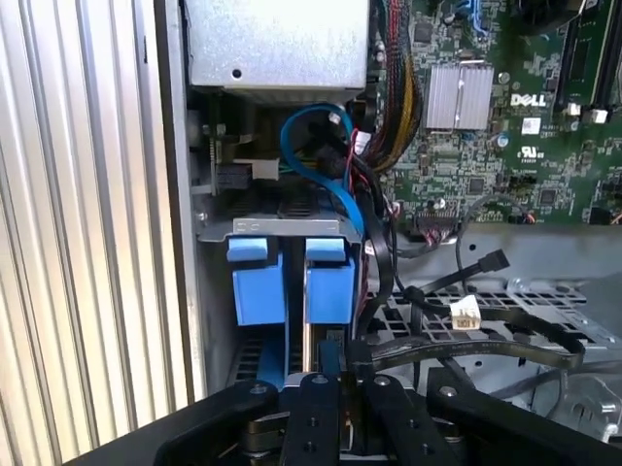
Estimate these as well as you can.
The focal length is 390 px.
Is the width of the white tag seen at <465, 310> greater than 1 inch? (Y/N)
N.
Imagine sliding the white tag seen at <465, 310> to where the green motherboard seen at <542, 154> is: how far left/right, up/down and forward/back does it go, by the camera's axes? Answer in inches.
right: 3.7 / up: 3.9 / forward: 3.5
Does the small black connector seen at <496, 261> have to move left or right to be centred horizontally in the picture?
left
